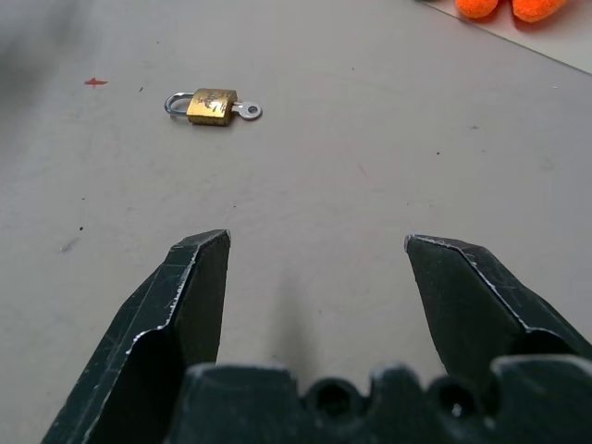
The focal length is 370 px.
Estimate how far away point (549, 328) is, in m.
0.06
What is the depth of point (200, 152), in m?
0.20
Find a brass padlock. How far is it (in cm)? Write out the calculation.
Pixel: (213, 106)
Endpoints: (165, 107), (260, 107)
Apparent span = 260 − 165 = 95 px
Physical span ≈ 5.8 cm
Depth = focal length × physical span / apparent span = 370 × 5.8 / 95 = 22.6 cm
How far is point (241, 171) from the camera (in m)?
0.19
